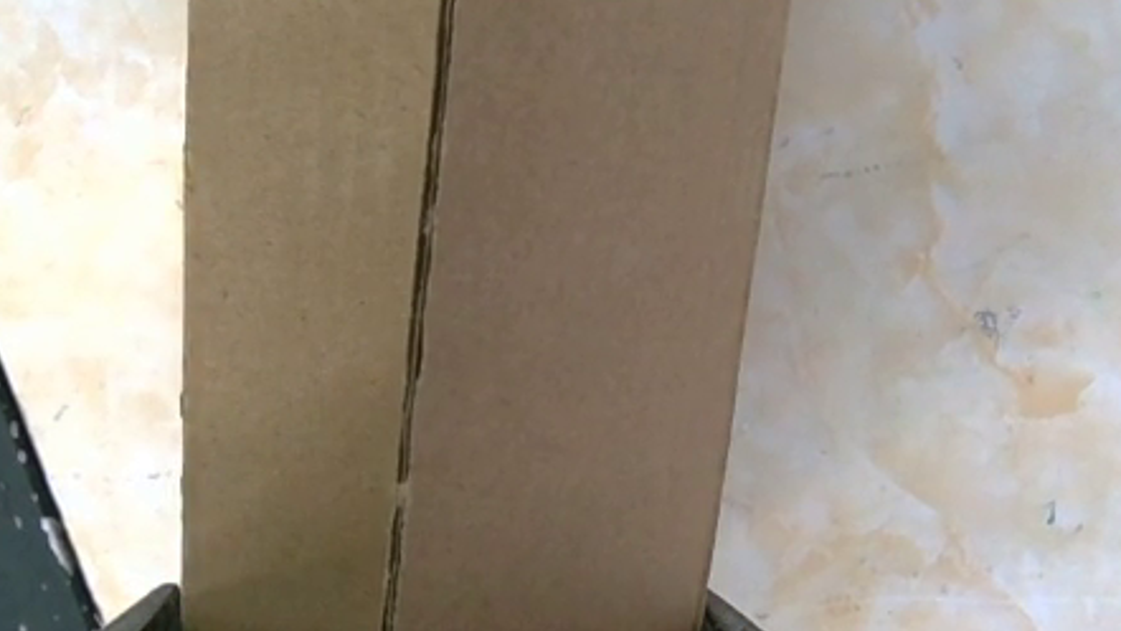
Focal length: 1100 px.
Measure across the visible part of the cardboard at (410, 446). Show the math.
True size ≈ 5.9 cm
Endpoints: (185, 444), (723, 451)
Apparent size = √((723 − 185)² + (451 − 444)²) = 538 px
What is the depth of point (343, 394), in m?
0.11
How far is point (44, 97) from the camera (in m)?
0.29
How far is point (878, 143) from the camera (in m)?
0.28
